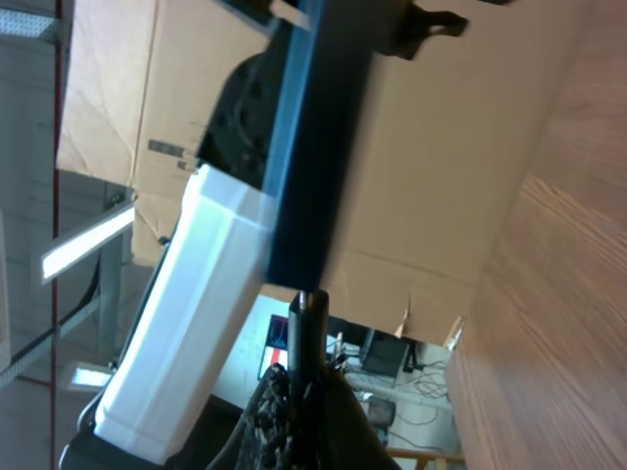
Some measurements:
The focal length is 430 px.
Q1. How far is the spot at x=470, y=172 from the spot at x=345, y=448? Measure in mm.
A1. 716 millimetres.

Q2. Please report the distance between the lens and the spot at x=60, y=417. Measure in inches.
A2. 150.4 inches.

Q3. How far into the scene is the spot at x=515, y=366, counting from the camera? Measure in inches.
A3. 22.4 inches.

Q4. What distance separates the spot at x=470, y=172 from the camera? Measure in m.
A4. 0.712 metres.

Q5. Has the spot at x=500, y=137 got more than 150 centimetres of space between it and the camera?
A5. No.

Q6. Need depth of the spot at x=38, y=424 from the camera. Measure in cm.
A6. 370.9 centimetres.

